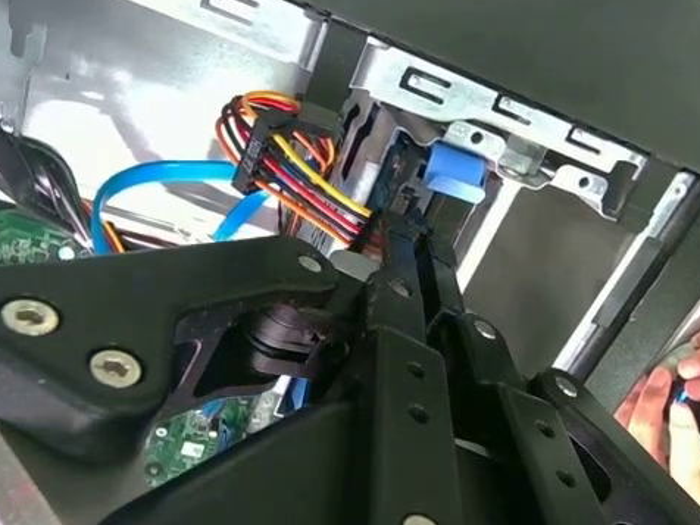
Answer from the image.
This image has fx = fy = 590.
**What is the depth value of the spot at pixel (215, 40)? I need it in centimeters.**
Roughly 28.6cm from the viewpoint.

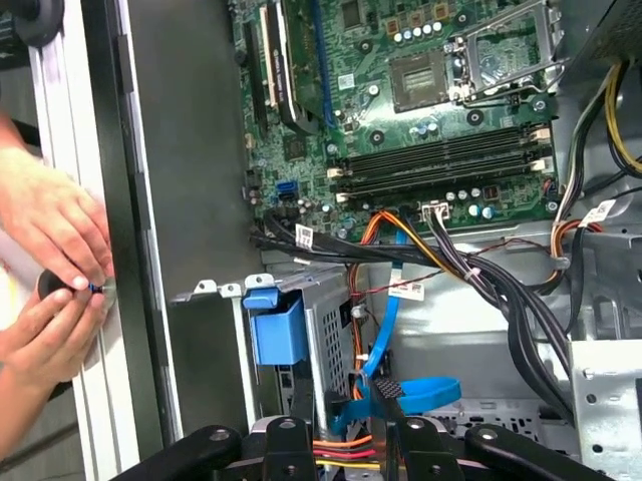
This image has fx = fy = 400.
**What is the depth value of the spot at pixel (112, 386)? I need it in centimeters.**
Roughly 46.3cm from the viewpoint.

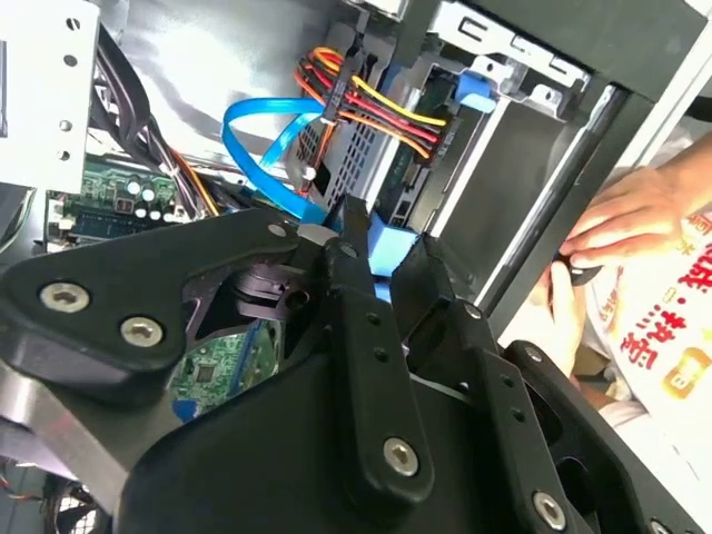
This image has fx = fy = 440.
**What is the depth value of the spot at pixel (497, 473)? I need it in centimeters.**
Roughly 7.1cm from the viewpoint.

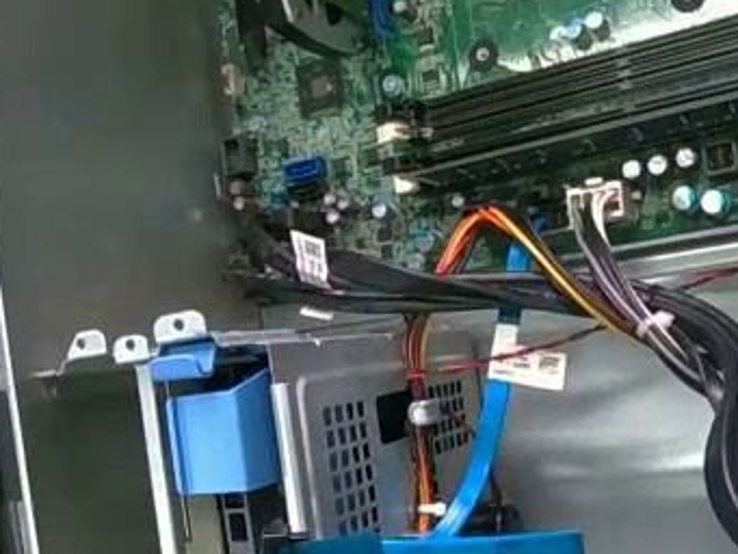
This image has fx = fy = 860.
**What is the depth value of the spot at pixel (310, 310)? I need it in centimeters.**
Roughly 31.0cm from the viewpoint.

